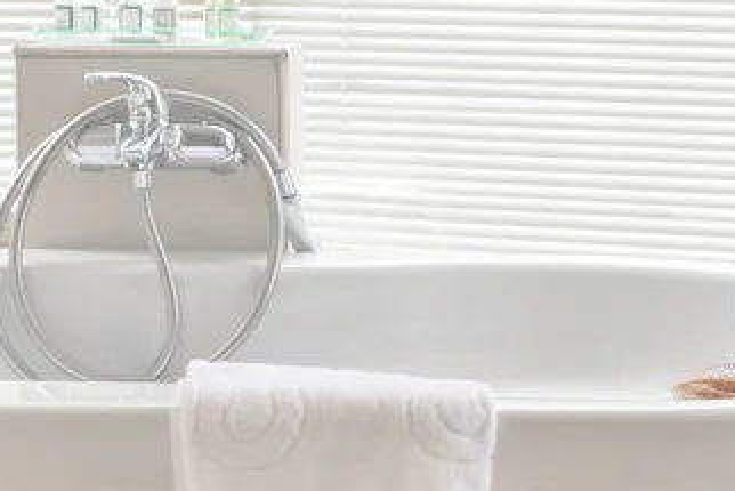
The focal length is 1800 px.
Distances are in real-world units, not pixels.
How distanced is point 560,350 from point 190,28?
910mm

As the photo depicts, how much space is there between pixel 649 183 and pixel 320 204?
0.66m

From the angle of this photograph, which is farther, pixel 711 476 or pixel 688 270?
pixel 688 270

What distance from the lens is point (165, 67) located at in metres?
2.90

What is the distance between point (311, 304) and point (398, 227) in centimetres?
72

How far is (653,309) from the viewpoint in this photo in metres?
2.75

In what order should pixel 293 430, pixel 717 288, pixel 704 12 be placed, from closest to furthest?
pixel 293 430 → pixel 717 288 → pixel 704 12

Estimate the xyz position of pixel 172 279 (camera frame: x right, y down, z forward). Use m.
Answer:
(-0.30, 0.05, 2.76)

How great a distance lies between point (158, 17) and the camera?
296cm

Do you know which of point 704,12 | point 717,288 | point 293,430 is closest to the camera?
point 293,430

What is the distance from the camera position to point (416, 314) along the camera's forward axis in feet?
9.25

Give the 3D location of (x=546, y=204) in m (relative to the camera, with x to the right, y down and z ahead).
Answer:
(0.34, -0.08, 3.38)

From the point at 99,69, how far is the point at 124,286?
36 centimetres

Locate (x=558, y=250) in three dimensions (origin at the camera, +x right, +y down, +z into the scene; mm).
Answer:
(360, 8, 3382)

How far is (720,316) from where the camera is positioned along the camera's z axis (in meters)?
2.69

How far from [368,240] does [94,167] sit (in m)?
0.87

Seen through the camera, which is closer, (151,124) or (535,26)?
(151,124)

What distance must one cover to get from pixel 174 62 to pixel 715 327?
37.6 inches

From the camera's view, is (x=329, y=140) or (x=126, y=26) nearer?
(x=126, y=26)

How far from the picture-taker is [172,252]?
2.89 meters

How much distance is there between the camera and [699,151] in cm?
326

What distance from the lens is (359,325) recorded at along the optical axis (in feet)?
9.23

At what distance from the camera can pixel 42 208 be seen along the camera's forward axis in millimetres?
2936
